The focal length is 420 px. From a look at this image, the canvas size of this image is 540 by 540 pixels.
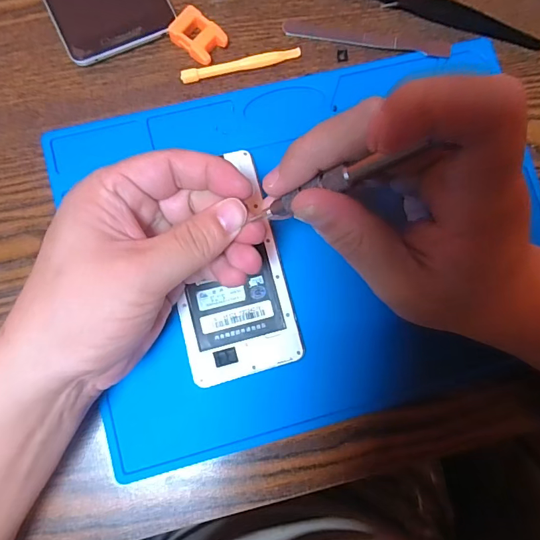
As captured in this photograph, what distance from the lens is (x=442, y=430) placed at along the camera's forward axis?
275 millimetres

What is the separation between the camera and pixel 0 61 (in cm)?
28.5

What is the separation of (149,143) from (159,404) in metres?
0.171

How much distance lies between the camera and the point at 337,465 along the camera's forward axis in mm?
266

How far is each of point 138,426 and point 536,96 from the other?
1.180ft

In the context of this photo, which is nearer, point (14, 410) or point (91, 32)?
point (14, 410)

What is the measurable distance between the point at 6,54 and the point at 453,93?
302 mm

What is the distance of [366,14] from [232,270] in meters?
0.229

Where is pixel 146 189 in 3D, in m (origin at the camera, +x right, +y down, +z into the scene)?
(-0.059, -0.039, 0.202)

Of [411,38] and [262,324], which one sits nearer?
[262,324]

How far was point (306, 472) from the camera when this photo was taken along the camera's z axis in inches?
10.38

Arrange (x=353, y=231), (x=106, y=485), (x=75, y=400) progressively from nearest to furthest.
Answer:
(x=353, y=231), (x=75, y=400), (x=106, y=485)

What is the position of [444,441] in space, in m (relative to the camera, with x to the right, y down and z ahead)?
(0.114, 0.113, 0.276)

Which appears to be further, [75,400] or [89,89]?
[89,89]

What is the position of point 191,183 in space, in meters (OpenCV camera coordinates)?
(-0.039, -0.043, 0.209)

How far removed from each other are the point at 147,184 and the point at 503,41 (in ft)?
0.928

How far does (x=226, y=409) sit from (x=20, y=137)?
0.737 ft

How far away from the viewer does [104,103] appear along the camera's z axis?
28.5 centimetres

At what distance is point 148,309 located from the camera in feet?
0.613

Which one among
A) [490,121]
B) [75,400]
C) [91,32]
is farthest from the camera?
[91,32]

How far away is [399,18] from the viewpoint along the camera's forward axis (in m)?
0.308

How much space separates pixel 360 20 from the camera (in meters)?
0.305

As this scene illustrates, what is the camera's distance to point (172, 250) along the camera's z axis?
18.7 centimetres
